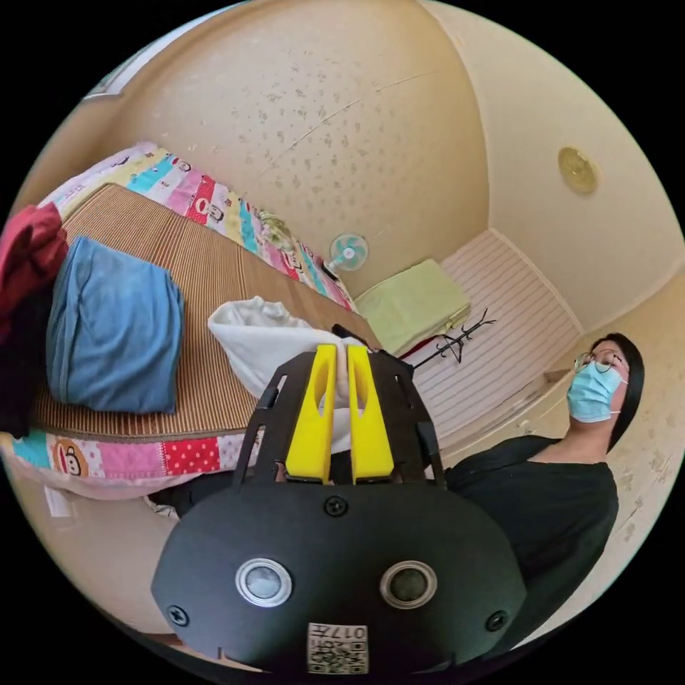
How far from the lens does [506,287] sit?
7.017 feet

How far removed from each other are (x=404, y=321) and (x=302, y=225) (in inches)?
60.17

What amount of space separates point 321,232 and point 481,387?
8.355 ft

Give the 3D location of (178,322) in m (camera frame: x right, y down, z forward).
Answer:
(-0.324, -0.051, 0.313)

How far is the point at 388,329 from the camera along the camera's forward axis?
238.4cm

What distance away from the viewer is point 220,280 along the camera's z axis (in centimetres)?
58.0

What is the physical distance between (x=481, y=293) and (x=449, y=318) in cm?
70.5

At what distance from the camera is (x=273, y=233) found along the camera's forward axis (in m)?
1.164

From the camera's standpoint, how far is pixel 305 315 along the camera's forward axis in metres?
0.952

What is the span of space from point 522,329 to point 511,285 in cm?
61.7

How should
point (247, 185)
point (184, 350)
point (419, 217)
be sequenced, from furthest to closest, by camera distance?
point (419, 217)
point (247, 185)
point (184, 350)

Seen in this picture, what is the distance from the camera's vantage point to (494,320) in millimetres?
2184

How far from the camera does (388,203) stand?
1.597 m

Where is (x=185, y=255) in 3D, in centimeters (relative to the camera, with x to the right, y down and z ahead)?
(-50.7, -29.7, 48.4)

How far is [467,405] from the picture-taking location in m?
2.248

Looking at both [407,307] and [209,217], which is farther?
[407,307]

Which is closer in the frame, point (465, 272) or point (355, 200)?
point (355, 200)

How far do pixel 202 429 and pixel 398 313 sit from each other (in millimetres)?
2347

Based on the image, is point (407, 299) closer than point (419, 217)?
No

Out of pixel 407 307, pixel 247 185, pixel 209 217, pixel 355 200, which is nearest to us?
pixel 209 217

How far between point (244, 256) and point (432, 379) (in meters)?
2.482

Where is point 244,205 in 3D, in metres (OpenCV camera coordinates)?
(-0.680, -0.980, 1.071)

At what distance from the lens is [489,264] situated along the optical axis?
2276 mm
